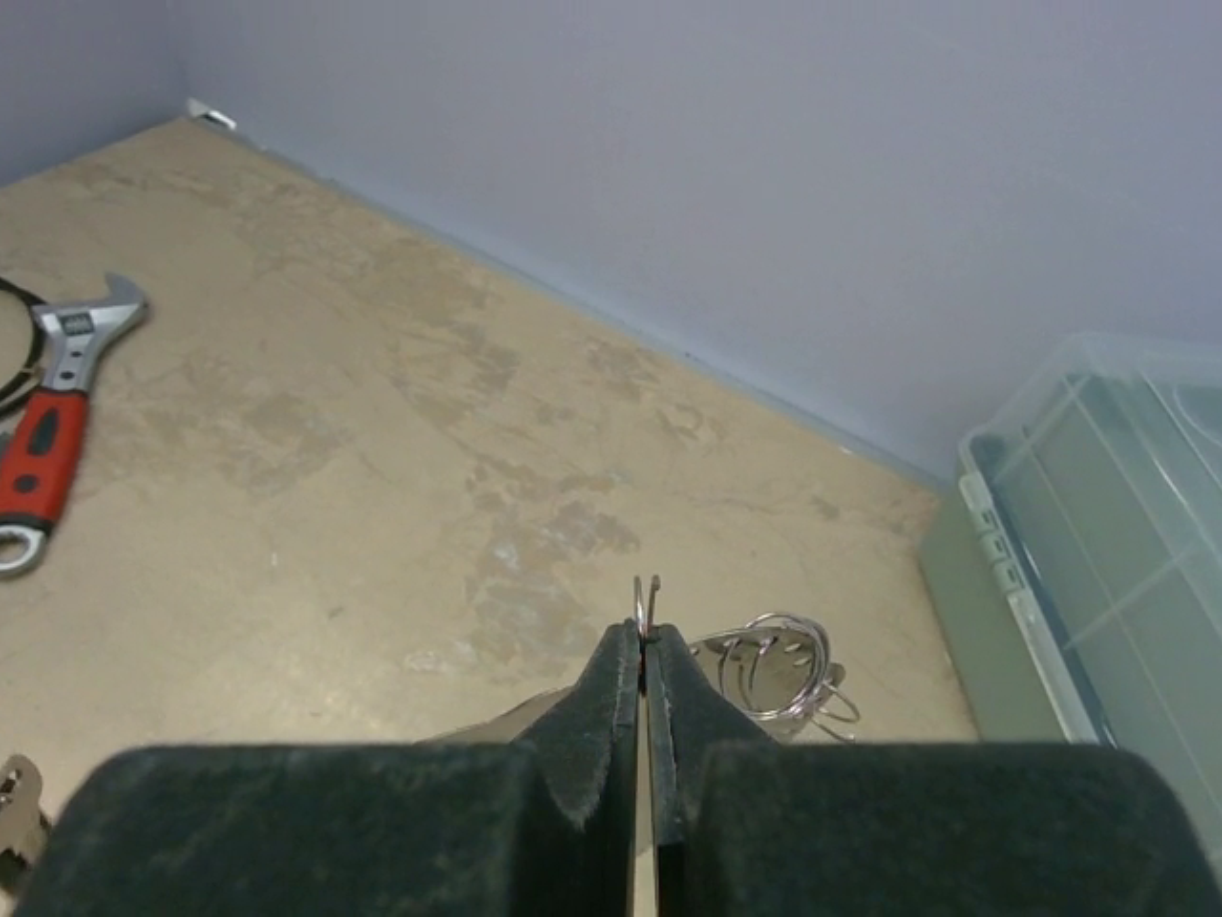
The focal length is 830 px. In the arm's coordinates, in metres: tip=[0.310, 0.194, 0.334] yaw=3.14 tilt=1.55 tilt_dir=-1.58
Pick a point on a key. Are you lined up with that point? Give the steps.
Key: pixel (2, 812)
Where the gripper would land if it went straight down: below the picture
Error right in the picture ≈ -0.157 m
Error up in the picture ≈ 0.003 m
Picture right, in the arm's axes = (cos(yaw), sin(yaw)) = (cos(3.14), sin(3.14)) = (-1.000, 0.002)
Picture up, in the arm's axes = (-sin(yaw), cos(yaw)) = (-0.002, -1.000)
Move = error right × picture right + error up × picture up = -0.157 × (-1.000, 0.002) + 0.003 × (-0.002, -1.000) = (0.157, -0.003) m
Goal = tip + move = (0.310, 0.194) + (0.157, -0.003) = (0.467, 0.191) m
Length of the move = √(0.157² + (-0.003)²) = 0.157 m
Lined up (within 0.02 m)? 0.157 ≥ 0.02, so no
